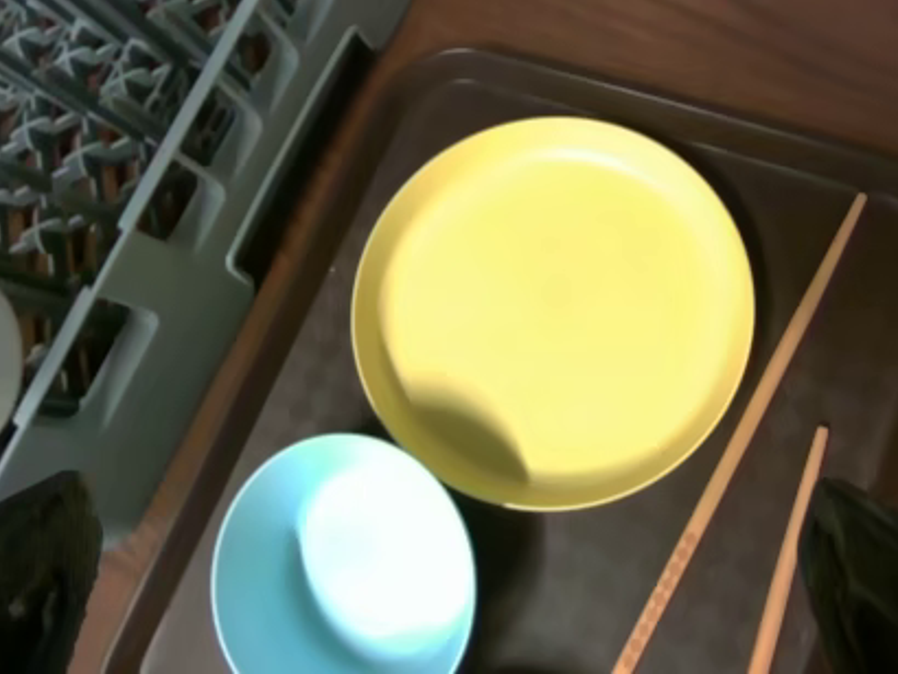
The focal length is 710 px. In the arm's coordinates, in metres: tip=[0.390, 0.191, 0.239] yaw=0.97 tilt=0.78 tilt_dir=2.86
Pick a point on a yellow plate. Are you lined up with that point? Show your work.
Yellow plate: at (550, 316)
Where the gripper would land, going straight down: (602, 510)
Gap right in the picture: about -0.019 m
Gap up in the picture: about 0.089 m
Picture right, in the arm's axes = (cos(yaw), sin(yaw)) = (cos(0.97), sin(0.97)) = (0.565, 0.825)
Picture up, in the arm's axes = (-sin(yaw), cos(yaw)) = (-0.825, 0.565)
Move = gap right * picture right + gap up * picture up = -0.019 * (0.565, 0.825) + 0.089 * (-0.825, 0.565) = (-0.084, 0.035) m
New position = tip + move = (0.390, 0.191) + (-0.084, 0.035) = (0.306, 0.226) m
Distance to move = sqrt((-0.084)^2 + 0.035^2) = 0.091 m
Lined up (within 0.02 m)? 0.091 >= 0.02, so no
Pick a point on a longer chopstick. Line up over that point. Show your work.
Longer chopstick: at (769, 379)
Where the gripper would land, going straight down: (602, 510)
Gap right in the picture: about 0.075 m
Gap up in the picture: about 0.054 m
Picture right, in the arm's axes = (cos(yaw), sin(yaw)) = (cos(0.97), sin(0.97)) = (0.565, 0.825)
Picture up, in the arm's axes = (-sin(yaw), cos(yaw)) = (-0.825, 0.565)
Move = gap right * picture right + gap up * picture up = 0.075 * (0.565, 0.825) + 0.054 * (-0.825, 0.565) = (-0.002, 0.092) m
New position = tip + move = (0.390, 0.191) + (-0.002, 0.092) = (0.388, 0.283) m
Distance to move = sqrt((-0.002)^2 + 0.092^2) = 0.092 m
Lined up to begin with (within 0.02 m)? 0.092 >= 0.02, so no
